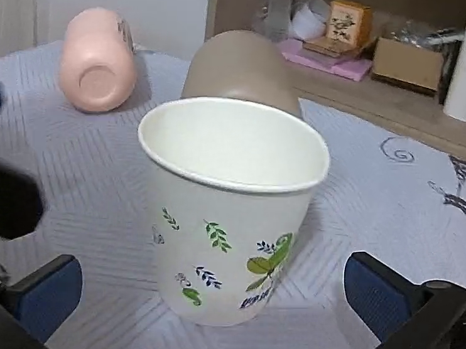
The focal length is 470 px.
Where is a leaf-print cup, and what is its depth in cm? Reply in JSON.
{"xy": [218, 230], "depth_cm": 16.2}
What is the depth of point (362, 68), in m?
0.777
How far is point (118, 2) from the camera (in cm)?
132.0
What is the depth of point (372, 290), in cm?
11.7
